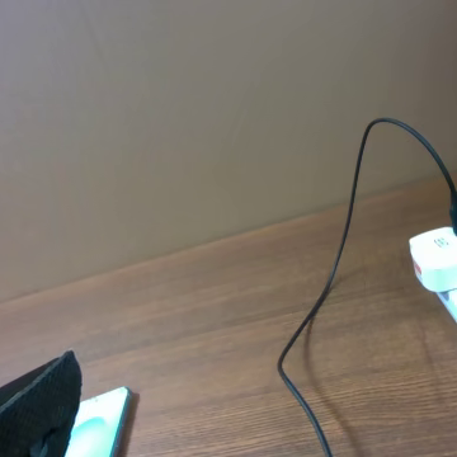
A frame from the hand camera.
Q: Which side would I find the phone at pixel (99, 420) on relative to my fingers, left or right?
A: Left.
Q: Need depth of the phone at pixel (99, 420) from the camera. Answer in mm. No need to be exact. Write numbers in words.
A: Three hundred sixty-two millimetres.
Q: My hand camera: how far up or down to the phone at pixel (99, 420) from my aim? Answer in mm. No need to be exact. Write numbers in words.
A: Down by two hundred thirty-five millimetres.
